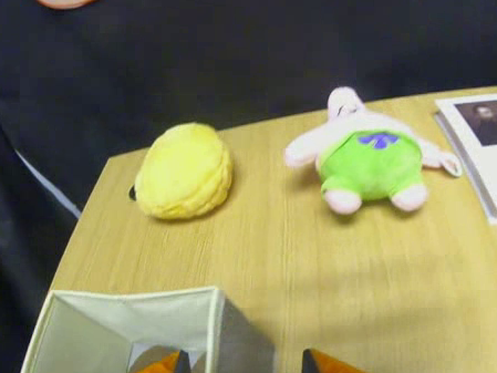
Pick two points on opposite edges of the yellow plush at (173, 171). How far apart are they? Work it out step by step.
Real span ≈ 14.0 cm
Opposite edges: (138, 171), (231, 171)
Apparent span = 231 − 138 = 93 px
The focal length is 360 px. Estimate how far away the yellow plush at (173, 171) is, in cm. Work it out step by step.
Depth = focal length × real span / apparent span = 360 × 14.0 / 93 = 54.2 cm
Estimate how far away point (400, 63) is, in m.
0.605
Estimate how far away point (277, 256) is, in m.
0.475
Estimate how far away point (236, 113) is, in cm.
76.9
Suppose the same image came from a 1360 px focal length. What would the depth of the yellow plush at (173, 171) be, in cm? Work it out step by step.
Depth = focal length × real span / apparent span = 1360 × 14.0 / 93 = 204.7 cm
